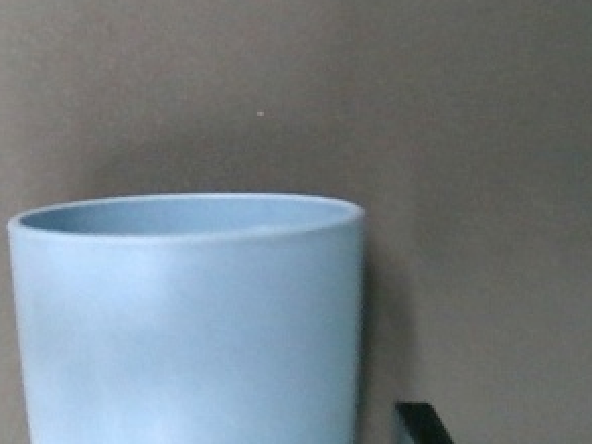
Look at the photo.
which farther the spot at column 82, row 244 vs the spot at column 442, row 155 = spot at column 442, row 155
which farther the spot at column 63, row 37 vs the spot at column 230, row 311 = spot at column 63, row 37
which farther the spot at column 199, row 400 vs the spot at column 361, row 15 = spot at column 361, row 15
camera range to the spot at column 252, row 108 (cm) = 21.4
